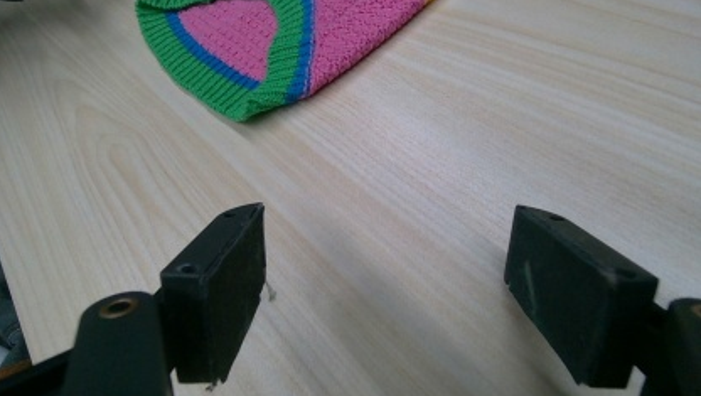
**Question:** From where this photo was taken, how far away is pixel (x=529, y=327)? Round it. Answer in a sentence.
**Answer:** The estimated depth of pixel (x=529, y=327) from the camera is 10 cm.

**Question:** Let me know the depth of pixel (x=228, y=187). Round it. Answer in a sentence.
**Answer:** From where the picture was taken, pixel (x=228, y=187) is about 15 cm away.

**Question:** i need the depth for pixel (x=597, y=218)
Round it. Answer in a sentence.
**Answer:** Pixel (x=597, y=218) sits 11 cm from the camera.

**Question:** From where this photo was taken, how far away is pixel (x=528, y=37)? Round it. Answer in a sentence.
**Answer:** The distance between the lens and pixel (x=528, y=37) is 14 cm.

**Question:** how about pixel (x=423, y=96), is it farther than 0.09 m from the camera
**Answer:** Yes

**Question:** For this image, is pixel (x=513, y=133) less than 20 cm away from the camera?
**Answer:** Yes

